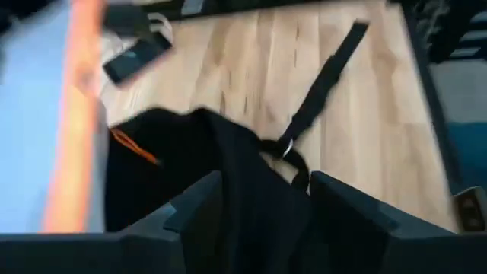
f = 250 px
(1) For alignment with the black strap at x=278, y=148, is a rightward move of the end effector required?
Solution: yes
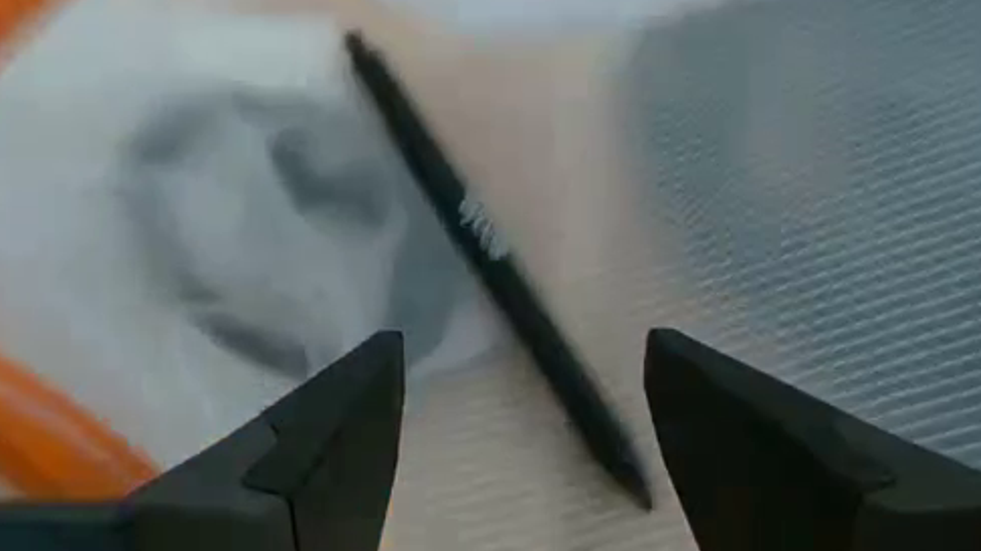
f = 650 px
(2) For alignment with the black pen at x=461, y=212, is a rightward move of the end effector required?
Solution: no
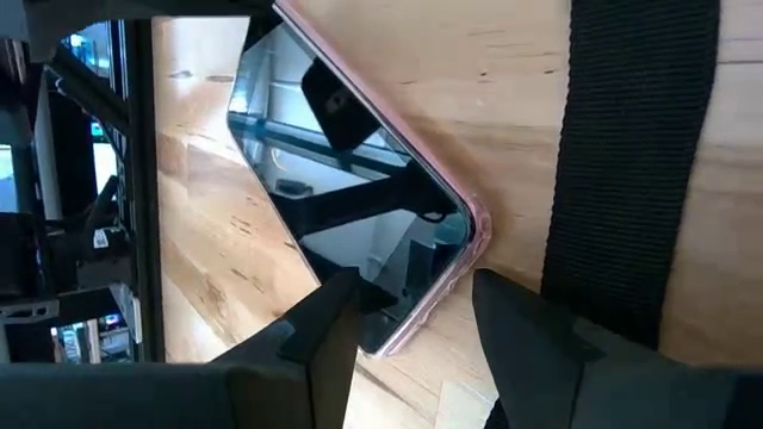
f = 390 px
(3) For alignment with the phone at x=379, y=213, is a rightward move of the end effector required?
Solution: no
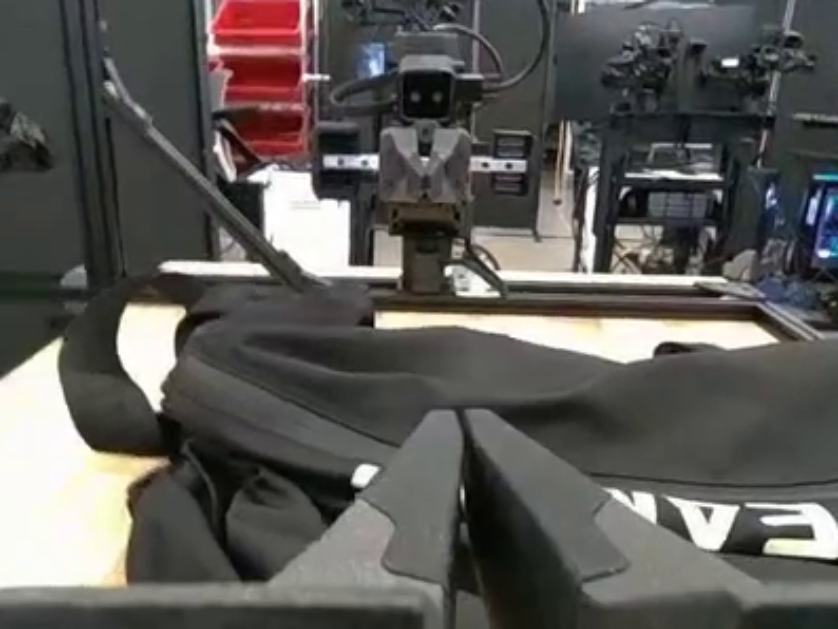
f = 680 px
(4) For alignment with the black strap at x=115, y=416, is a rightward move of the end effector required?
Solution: no
